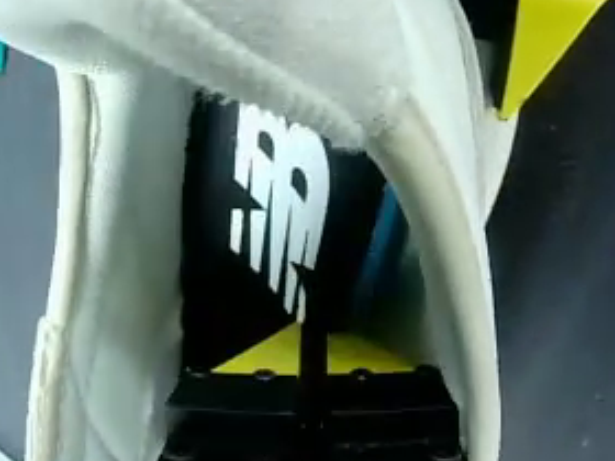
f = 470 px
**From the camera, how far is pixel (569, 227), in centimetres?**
12.5 centimetres.

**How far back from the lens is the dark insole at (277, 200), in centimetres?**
11.3 centimetres.

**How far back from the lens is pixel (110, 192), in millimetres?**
85 millimetres.

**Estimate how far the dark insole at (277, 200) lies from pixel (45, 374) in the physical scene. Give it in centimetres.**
6.7 centimetres.

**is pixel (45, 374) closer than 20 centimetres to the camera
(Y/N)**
Y.

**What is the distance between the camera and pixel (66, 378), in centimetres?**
8.5 centimetres.

